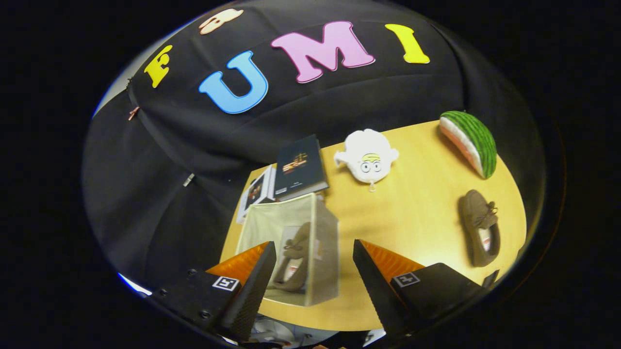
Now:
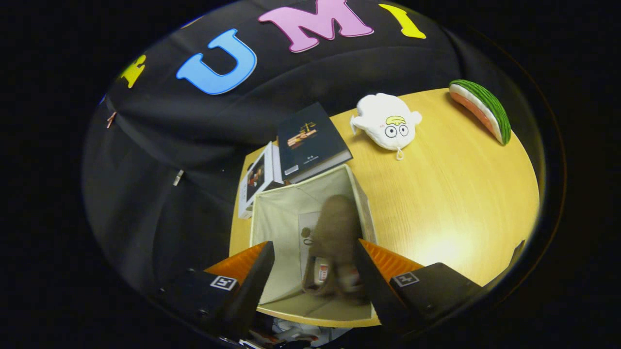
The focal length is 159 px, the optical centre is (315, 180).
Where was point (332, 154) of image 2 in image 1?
[313, 183]
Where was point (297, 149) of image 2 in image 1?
[288, 174]
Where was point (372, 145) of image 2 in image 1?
[352, 177]
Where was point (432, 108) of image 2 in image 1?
[417, 142]
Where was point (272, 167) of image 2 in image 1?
[268, 186]
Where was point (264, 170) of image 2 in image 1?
[262, 187]
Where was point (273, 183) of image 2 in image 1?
[266, 199]
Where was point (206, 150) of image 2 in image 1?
[217, 161]
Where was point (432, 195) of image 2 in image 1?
[394, 224]
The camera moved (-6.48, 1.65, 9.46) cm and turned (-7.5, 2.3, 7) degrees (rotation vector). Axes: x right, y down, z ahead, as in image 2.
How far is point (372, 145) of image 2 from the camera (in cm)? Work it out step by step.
Match in image 1: (352, 177)
Lens distortion: too large to triangulate
Depth ≈ 43.7 cm
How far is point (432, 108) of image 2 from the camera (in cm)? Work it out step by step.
Match in image 1: (417, 142)
Lens distortion: too large to triangulate
Depth ≈ 38.3 cm
